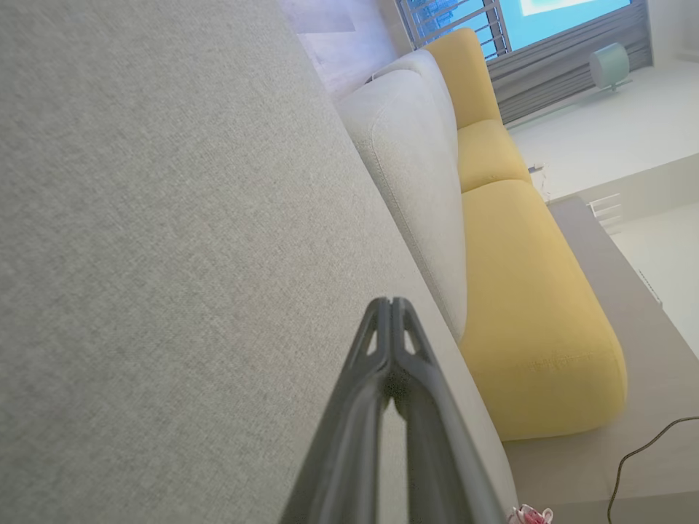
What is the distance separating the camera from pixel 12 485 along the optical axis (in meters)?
0.106

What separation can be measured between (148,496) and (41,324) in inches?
2.84

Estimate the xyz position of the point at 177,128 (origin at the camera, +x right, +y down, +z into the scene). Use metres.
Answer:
(-0.086, -0.067, 0.191)

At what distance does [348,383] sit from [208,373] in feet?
0.371

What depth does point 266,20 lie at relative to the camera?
13.13 inches

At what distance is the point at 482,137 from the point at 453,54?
79.2 centimetres

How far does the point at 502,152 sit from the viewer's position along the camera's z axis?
6.245 feet

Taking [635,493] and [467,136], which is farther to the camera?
[467,136]

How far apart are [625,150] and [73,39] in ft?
8.448

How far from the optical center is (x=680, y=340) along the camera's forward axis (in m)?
0.918

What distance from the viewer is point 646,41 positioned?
9.599 feet

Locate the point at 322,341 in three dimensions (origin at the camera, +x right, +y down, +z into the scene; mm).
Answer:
(-17, 53, 235)

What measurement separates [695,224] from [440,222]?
5.510 ft

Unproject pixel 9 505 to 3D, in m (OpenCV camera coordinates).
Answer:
(-0.100, 0.071, 0.105)

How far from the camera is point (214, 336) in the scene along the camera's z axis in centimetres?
17.1

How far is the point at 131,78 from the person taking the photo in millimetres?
178

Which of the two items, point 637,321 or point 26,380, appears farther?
point 637,321

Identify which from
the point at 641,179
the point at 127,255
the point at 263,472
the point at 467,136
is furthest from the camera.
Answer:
the point at 467,136

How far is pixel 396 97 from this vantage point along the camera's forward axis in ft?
3.012

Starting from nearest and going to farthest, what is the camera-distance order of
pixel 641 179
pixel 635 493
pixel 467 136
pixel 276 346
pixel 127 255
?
1. pixel 127 255
2. pixel 276 346
3. pixel 635 493
4. pixel 641 179
5. pixel 467 136

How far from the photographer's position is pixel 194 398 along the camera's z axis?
15.5 cm

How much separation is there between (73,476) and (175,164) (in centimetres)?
13.4

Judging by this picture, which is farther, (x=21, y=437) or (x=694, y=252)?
(x=694, y=252)
